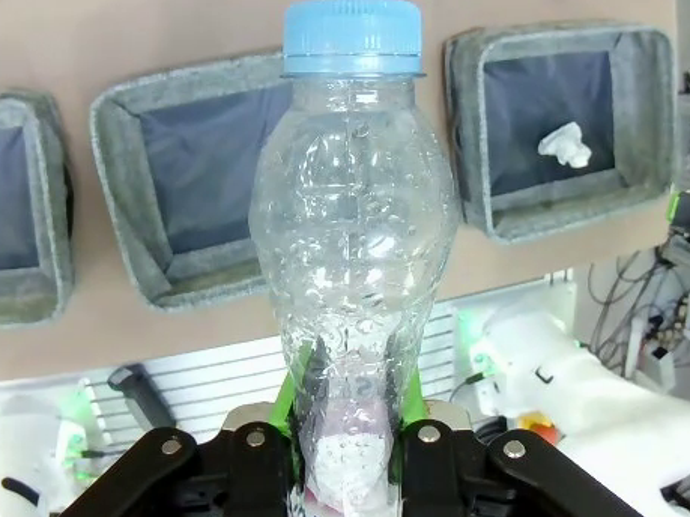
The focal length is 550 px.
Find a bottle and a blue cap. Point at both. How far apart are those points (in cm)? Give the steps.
Bottle: pixel (355, 200), depth ≈ 9.7 cm
Blue cap: pixel (335, 36), depth ≈ 9.6 cm
Offset in the image plane ≈ 3.0 cm
Depth offset = 9.7 − 9.6 = 0.1 cm
Distance = √(offset in the image plane² + depth offset²) = √(3.0² + 0.1²) = 3.0 cm
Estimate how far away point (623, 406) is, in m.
0.615
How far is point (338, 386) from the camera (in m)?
0.104
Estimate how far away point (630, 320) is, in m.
2.003
